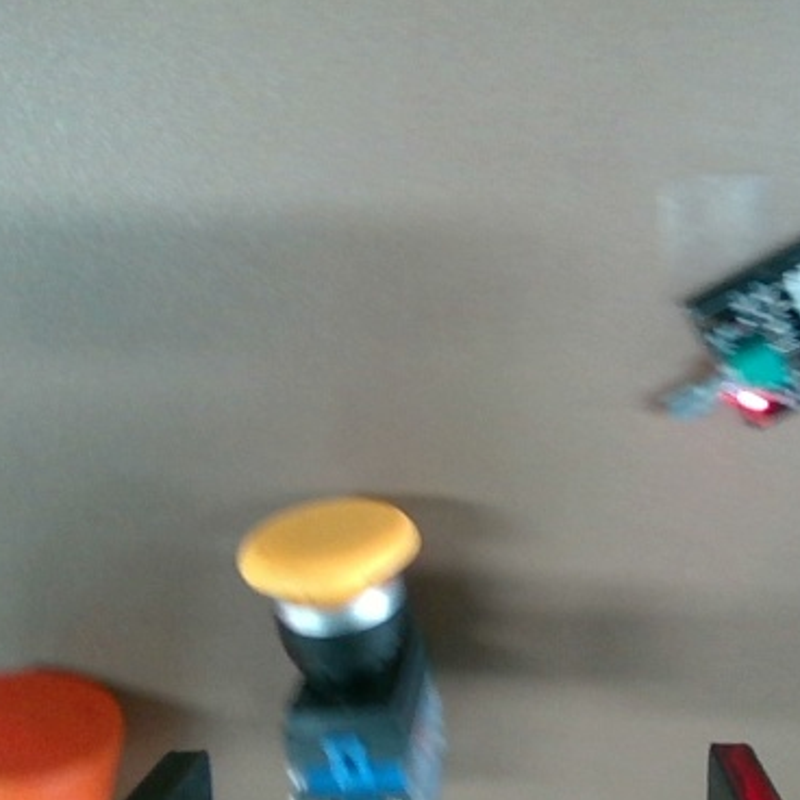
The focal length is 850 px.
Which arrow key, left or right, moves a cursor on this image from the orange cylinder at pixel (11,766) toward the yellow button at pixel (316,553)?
right

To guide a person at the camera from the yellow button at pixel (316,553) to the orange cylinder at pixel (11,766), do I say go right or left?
left

